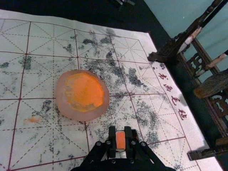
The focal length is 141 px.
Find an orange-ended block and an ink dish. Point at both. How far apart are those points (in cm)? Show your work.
Orange-ended block: at (120, 141), depth ≈ 14.9 cm
Ink dish: at (61, 95), depth ≈ 23.6 cm
Gap in the image plane ≈ 10.4 cm
Depth gap = 23.6 - 14.9 = 8.7 cm
Straight-line distance = √(gap in the image plane² + depth gap²) = √(10.4² + 8.7²) = 13.6 cm
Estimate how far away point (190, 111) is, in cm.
32.8
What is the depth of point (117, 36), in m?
0.41
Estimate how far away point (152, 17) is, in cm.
57.4
